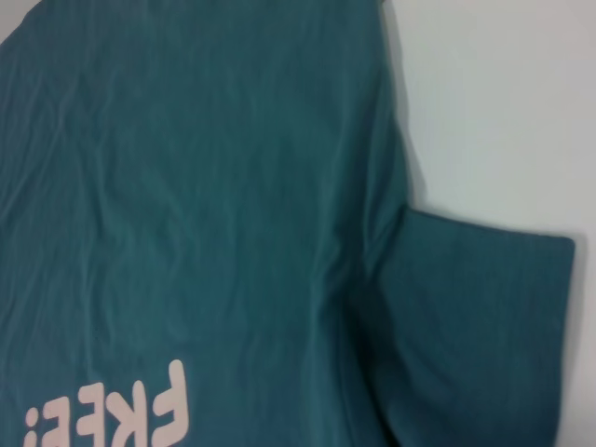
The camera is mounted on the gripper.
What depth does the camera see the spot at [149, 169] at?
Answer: approx. 0.427 meters
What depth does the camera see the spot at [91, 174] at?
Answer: approx. 0.475 meters
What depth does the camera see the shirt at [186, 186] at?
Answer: approx. 0.395 meters
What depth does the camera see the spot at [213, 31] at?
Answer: approx. 0.431 meters
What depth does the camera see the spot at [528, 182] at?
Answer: approx. 0.253 meters
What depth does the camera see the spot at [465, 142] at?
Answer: approx. 0.278 meters
